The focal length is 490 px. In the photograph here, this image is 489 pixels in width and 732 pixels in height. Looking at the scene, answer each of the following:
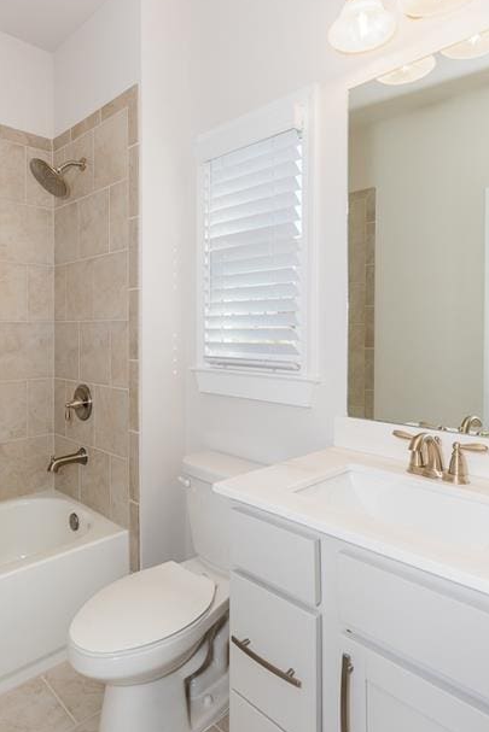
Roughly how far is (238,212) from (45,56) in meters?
1.54

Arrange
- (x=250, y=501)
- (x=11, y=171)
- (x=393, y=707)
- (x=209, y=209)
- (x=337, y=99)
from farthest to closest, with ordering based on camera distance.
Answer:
(x=11, y=171)
(x=209, y=209)
(x=337, y=99)
(x=250, y=501)
(x=393, y=707)

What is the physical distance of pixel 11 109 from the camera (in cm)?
227

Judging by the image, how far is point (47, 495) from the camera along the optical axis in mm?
2472

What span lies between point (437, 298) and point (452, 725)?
0.93 m

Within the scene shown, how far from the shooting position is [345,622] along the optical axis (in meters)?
1.01

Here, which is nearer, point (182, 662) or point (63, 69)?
point (182, 662)

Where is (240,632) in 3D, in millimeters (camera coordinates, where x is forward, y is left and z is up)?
(1249, 11, -651)

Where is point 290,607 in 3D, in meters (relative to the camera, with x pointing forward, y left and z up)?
(1.11, -0.10, -0.52)

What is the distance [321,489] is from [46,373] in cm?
176

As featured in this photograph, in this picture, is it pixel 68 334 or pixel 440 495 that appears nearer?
pixel 440 495

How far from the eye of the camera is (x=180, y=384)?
209 cm

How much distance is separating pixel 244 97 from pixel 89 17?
0.98 metres

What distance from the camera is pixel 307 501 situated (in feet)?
3.67

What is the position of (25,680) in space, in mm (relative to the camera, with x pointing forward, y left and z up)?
(1838, 797, -1140)

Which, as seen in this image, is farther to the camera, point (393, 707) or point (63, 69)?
point (63, 69)

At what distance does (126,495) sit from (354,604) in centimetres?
128

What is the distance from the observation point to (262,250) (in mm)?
1719

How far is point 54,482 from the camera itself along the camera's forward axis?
255 centimetres

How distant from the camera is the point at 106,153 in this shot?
205 cm

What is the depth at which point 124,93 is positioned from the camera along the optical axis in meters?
1.93

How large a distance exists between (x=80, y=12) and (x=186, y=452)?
2.02 m

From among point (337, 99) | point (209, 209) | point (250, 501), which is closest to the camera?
point (250, 501)
